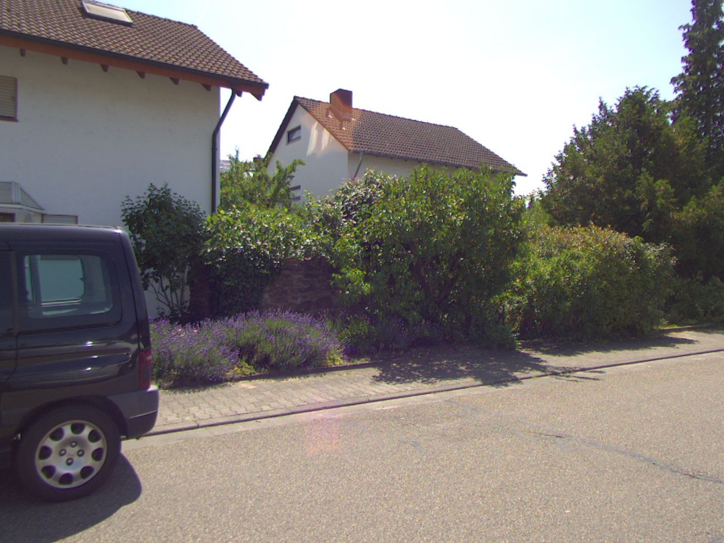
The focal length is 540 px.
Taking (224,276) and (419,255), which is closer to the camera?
(224,276)

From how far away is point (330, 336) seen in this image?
29.3ft

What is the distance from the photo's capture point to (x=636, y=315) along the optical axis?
1232 centimetres

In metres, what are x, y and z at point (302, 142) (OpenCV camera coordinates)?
(-2.59, -5.36, 23.27)

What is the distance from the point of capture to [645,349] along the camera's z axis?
10.2m

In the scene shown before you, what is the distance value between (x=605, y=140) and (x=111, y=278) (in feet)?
59.7

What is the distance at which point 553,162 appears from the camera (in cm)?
2149

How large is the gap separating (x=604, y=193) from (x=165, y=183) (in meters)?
12.9

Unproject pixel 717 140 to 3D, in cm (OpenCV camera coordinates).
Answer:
(1276, -453, 1975)

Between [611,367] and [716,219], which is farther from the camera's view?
[716,219]

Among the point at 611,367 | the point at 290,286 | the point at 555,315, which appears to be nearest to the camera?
the point at 611,367

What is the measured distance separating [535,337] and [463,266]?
6.69 ft

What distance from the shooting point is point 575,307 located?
1200cm

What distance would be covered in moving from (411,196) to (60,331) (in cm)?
679

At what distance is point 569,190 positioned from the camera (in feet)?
59.1

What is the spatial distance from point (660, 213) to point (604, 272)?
608 cm

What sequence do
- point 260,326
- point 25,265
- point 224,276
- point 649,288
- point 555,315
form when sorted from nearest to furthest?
point 25,265 < point 260,326 < point 224,276 < point 555,315 < point 649,288

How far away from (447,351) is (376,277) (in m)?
1.72

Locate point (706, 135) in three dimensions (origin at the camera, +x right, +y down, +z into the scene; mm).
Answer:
(12909, -4915, 20575)

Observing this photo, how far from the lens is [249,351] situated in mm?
7968

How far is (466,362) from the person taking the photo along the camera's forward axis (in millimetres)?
8539

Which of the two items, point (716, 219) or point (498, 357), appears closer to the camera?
point (498, 357)

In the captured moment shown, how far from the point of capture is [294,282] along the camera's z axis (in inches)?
393
